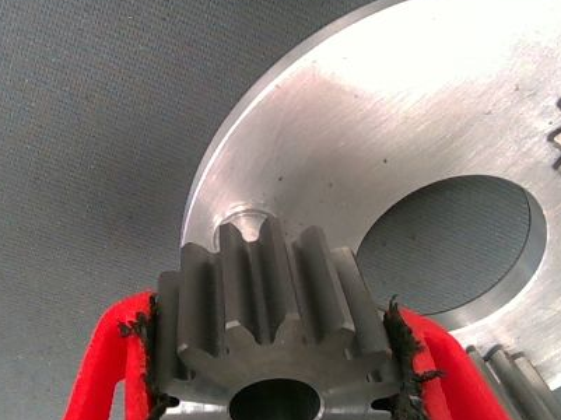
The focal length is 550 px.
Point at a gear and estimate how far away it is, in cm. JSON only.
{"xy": [273, 359], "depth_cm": 8.0}
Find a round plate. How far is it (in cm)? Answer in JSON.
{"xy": [441, 81], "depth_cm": 11.6}
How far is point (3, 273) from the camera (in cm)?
14.0
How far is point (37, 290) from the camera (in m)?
0.14
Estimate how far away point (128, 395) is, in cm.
7.4
